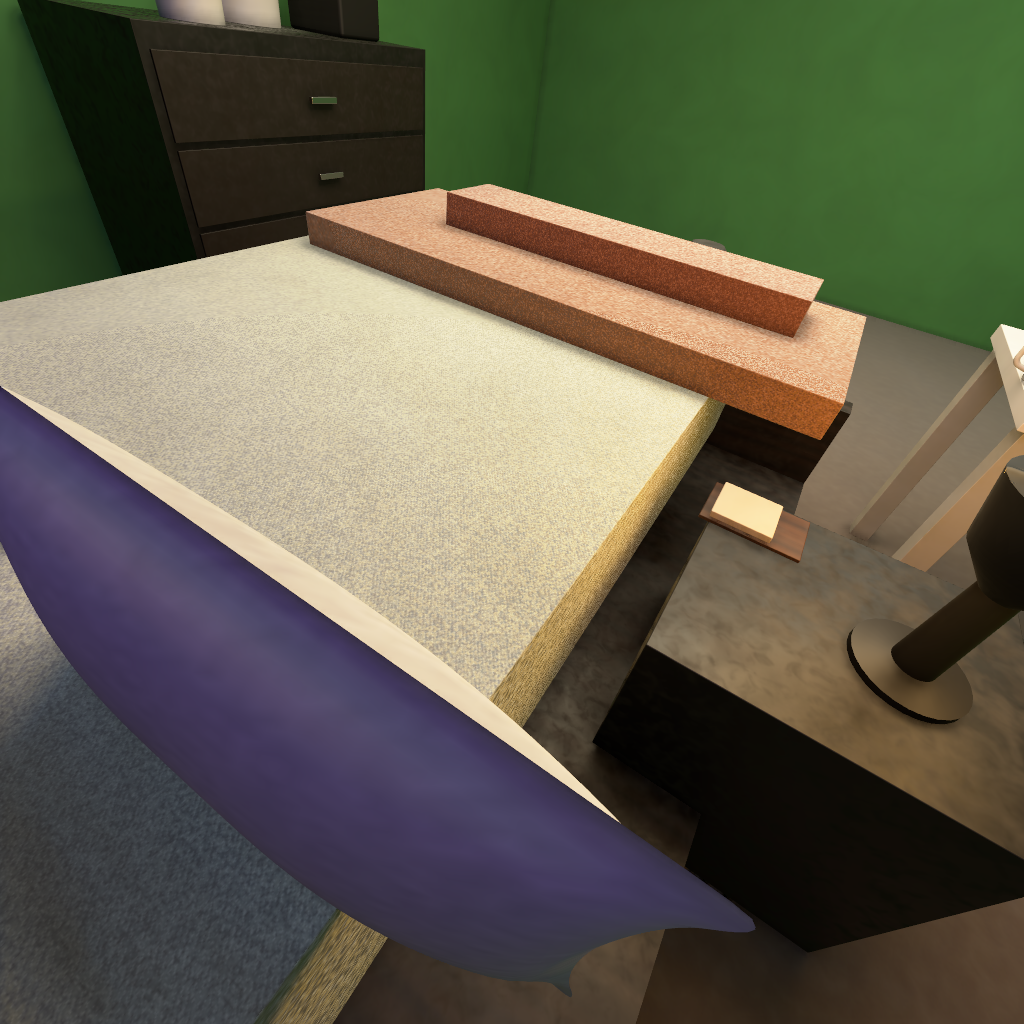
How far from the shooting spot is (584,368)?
3.473 feet

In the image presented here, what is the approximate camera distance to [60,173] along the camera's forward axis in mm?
1883

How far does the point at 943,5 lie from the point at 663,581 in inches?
149.78

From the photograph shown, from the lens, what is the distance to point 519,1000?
2.212 ft

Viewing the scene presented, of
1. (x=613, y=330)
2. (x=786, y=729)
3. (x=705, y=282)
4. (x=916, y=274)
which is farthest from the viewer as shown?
(x=916, y=274)

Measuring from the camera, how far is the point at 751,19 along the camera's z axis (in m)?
3.156

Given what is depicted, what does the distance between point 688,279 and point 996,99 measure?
3322 millimetres

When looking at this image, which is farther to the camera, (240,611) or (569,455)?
(569,455)

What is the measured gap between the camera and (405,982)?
67.4cm

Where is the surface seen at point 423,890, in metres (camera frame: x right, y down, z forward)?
(-0.037, 0.158, 0.212)

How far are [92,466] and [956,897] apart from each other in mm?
1023

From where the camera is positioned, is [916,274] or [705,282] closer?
[705,282]

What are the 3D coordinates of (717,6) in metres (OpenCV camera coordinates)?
(1.296, -3.188, 3.206)

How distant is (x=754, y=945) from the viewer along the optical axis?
925mm

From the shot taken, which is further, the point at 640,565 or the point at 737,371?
the point at 640,565

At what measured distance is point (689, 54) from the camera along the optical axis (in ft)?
11.150

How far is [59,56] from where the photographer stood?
1.621 metres

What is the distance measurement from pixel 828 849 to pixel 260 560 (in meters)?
0.889

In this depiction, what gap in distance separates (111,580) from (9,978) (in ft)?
1.004

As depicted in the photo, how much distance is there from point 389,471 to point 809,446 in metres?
1.364

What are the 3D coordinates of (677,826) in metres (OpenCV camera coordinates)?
(0.277, 0.526, 0.851)

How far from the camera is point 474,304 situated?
3.983ft

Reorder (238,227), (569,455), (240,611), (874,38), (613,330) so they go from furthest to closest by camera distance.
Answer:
(874,38) > (238,227) > (613,330) > (569,455) > (240,611)
